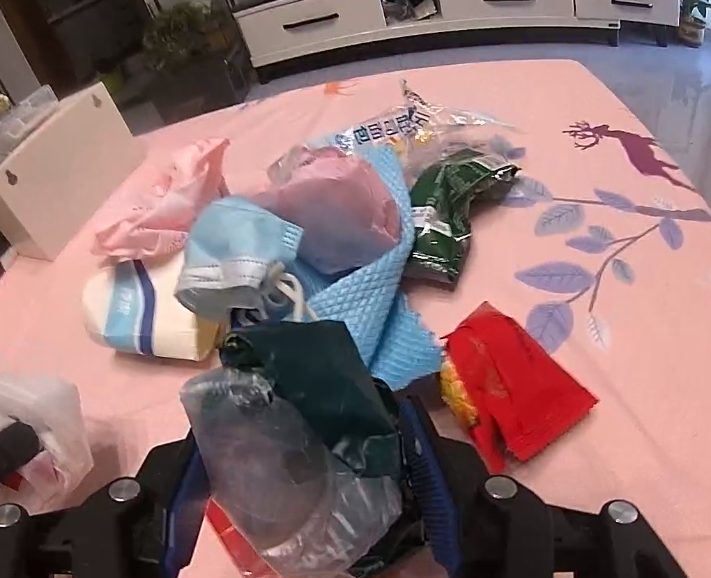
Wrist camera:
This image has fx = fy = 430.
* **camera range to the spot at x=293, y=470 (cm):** 9
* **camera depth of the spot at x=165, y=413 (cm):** 22
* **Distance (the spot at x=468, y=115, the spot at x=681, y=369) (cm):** 24
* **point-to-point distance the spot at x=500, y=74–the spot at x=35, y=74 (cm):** 282
